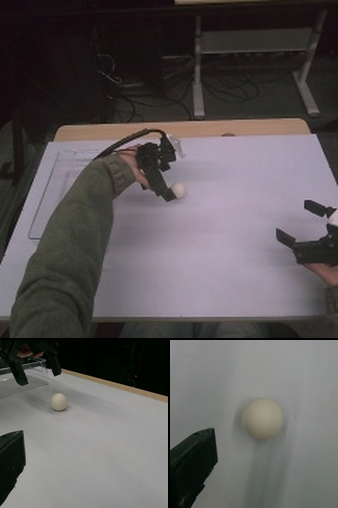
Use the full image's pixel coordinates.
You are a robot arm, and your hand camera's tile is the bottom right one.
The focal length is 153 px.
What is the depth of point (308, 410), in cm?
17.4
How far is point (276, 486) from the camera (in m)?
0.167
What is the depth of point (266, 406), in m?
0.136
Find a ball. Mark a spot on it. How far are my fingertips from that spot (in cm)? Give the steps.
Where the fingertips would meet: at (288, 434), depth ≈ 11.4 cm
Ball: at (261, 418), depth ≈ 13.3 cm
Ahead = object depth − fingertip depth = 13.3 − 11.4 = 1.9 cm
Right of the fingertips ≈ -2.1 cm
Down from the fingertips ≈ -1.3 cm
Total distance = √(ahead² + right² + down²) = √(1.9² + (-2.1)² + (-1.3)²) = 3.1 cm
